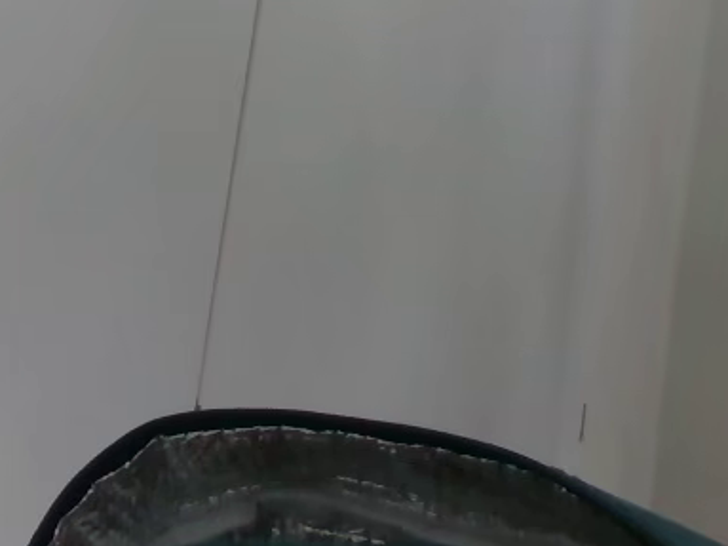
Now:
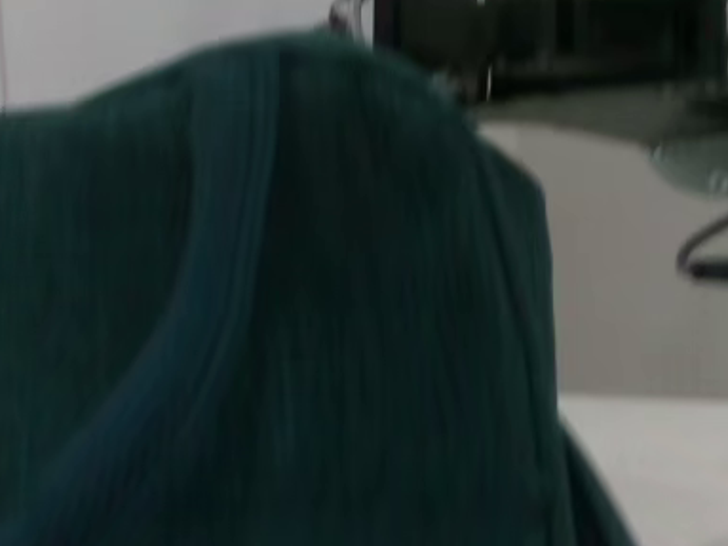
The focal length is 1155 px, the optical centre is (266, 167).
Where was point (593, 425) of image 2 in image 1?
out of view
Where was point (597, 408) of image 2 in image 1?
out of view
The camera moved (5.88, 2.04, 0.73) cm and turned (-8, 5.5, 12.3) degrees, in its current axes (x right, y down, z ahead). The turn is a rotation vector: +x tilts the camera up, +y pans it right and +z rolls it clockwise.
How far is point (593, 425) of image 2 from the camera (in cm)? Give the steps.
Same point in image 1: out of view, so can't triangulate
Depth by eye ~ 71.6 cm
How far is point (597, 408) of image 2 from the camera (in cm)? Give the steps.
Same point in image 1: out of view, so can't triangulate
Depth by eye ~ 75.4 cm
